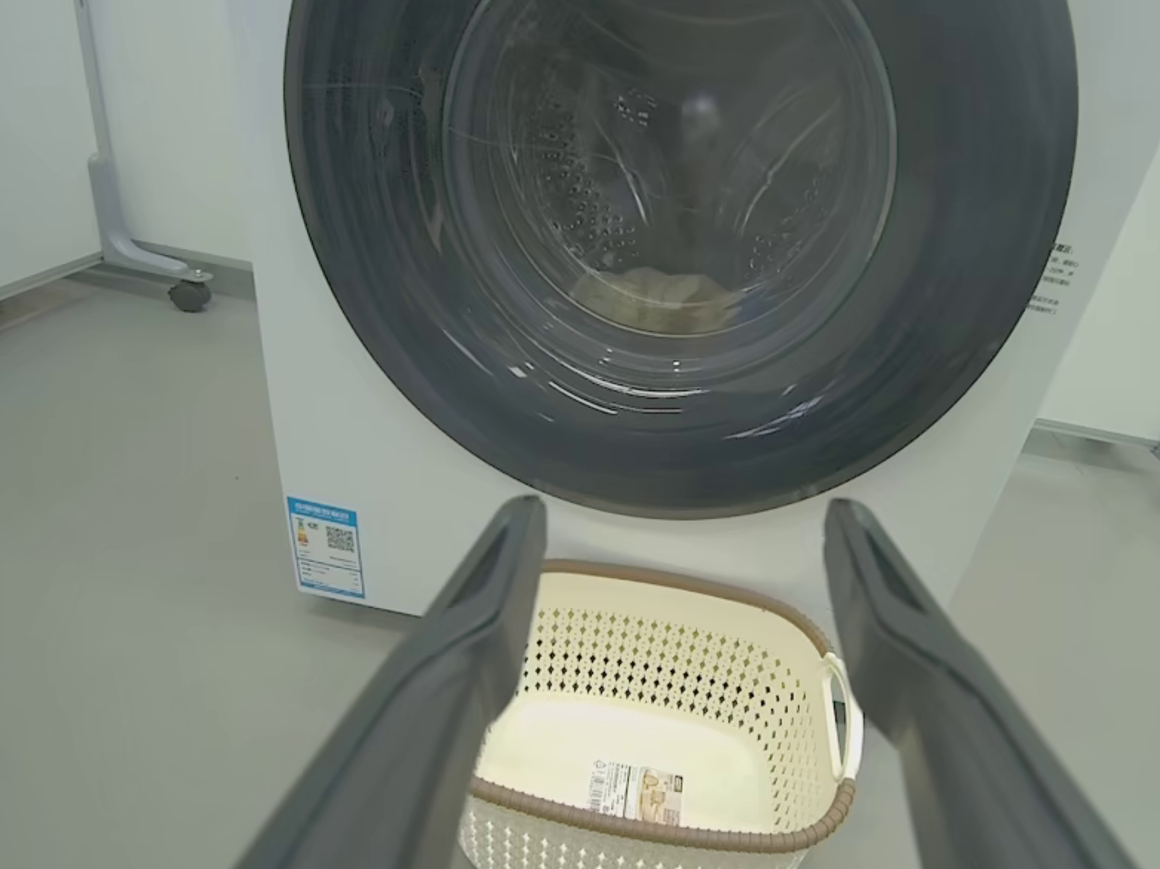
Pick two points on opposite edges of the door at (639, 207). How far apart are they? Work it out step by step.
Real size ~ 46.4 cm
Endpoints: (301, 207), (1064, 207)
Size in the image = 1064 - 301 = 763 px
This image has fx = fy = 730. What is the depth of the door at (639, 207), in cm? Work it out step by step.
Distance = focal length * real size / size in the image = 730 * 46.4 / 763 = 44.4 cm
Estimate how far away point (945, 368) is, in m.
0.464
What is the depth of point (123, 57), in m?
1.121
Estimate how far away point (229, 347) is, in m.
1.166
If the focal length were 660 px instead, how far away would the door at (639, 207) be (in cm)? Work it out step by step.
Distance = focal length * real size / size in the image = 660 * 46.4 / 763 = 40.1 cm
